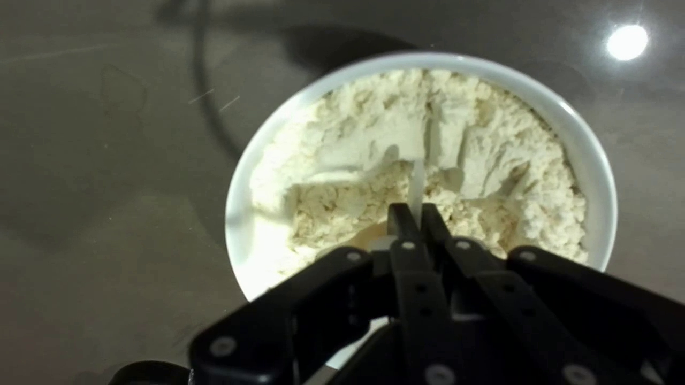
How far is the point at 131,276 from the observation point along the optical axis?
0.273m

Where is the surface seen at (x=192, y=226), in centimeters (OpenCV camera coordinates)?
(-9.8, 2.2, 25.3)

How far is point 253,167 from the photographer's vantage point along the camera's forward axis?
16.5cm

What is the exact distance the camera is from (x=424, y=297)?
0.309 feet

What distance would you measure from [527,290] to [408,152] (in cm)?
8.4

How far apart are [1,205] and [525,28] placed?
12.93 inches

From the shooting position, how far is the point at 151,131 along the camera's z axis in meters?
0.226

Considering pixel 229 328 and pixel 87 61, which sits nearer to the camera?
pixel 229 328

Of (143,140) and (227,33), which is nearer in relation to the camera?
(227,33)

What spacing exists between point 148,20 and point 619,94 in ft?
0.799

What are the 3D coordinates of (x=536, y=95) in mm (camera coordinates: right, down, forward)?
(70, -36, 145)

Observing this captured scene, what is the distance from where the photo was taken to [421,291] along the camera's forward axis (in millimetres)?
97

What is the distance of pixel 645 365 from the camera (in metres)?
0.091

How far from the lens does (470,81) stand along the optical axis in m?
0.153

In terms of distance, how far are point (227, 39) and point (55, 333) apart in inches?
10.49

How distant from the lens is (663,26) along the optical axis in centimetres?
18.7

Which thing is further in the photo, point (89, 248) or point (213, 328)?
point (89, 248)

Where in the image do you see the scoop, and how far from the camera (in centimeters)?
[416,186], 16.9 centimeters
